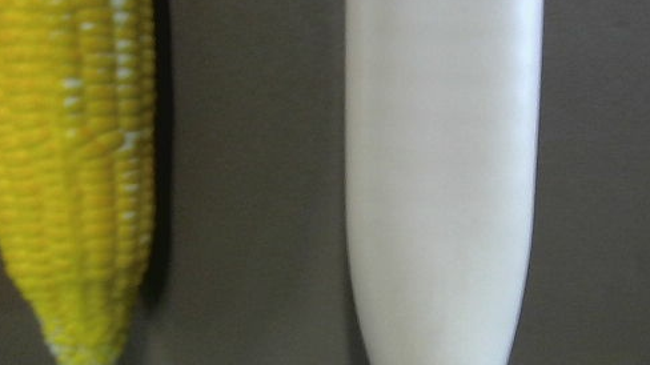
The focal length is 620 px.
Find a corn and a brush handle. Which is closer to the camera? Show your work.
Corn: pixel (68, 140), depth ≈ 13.4 cm
Brush handle: pixel (442, 140), depth ≈ 10.7 cm
Comparison: 10.7 < 13.4
Closer to the camera: brush handle
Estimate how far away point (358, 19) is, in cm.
11.0
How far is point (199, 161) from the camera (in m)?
0.188
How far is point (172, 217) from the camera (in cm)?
18.9
